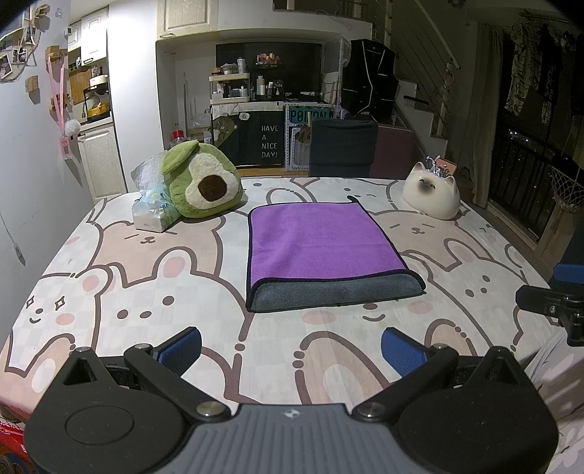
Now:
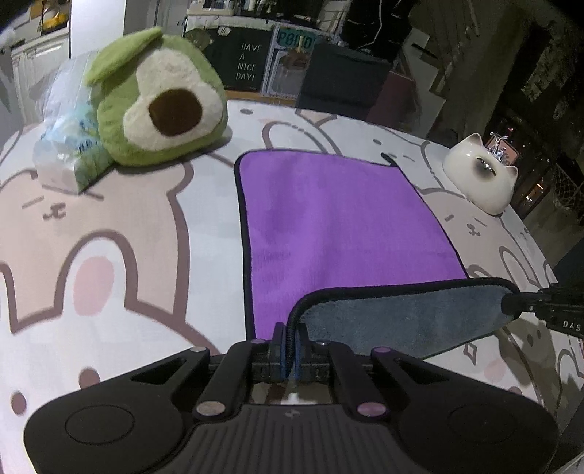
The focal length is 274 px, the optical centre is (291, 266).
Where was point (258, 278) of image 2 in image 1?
[255, 259]
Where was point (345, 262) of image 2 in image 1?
[303, 251]
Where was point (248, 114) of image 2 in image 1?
[258, 186]
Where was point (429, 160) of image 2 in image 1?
[391, 193]
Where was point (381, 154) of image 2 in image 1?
[348, 196]
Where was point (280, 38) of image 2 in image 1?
[292, 116]
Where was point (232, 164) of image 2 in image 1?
[247, 215]
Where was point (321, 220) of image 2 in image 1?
[293, 235]
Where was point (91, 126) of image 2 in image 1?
[167, 195]
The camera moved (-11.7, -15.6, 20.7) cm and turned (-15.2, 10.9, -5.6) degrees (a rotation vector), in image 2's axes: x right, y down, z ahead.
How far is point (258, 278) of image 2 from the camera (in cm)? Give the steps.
Same point in image 1: (255, 259)
Lens distortion: small
Corrected for the turn = (255, 259) rotated by (15.2, -10.9, 5.6) degrees = (201, 175)
Shift in y = 175 − 278 = -103 px
Pixels from centre = 175 − 266 = -91 px
Depth = (focal length × move down − pixels from centre × move ahead) ÷ shift = (274 × (-15.6) − (-91) × 20.7) ÷ (-103) = (-4274.4 − (-1883.7)) ÷ (-103) = -2390.7 ÷ (-103) = 23.2 cm
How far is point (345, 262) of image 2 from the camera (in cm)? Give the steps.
Same point in image 1: (303, 251)
Lens distortion: small
Corrected for the turn = (303, 251) rotated by (15.2, -10.9, 5.6) degrees = (255, 173)
Shift in x = 255 − 345 = -90 px
Pixels from centre = 255 − 291 = -36 px
Depth = (focal length × move right − pixels from centre × move ahead) ÷ shift = (274 × (-11.7) − (-36) × 20.7) ÷ (-90) = (-3205.8 − (-745.2)) ÷ (-90) = -2460.6 ÷ (-90) = 27.3 cm
